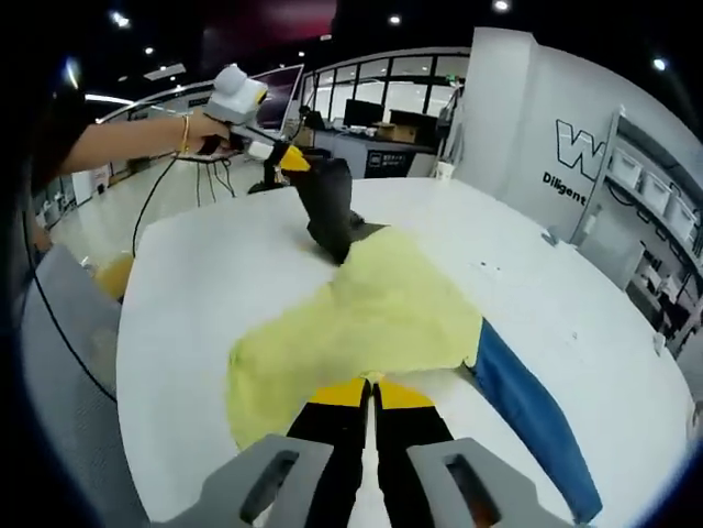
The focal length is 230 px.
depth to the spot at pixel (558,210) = 170.9 cm
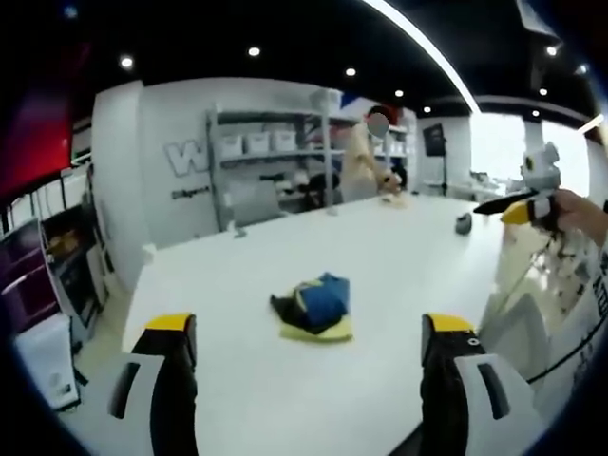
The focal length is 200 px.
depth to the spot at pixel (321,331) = 38.3 cm
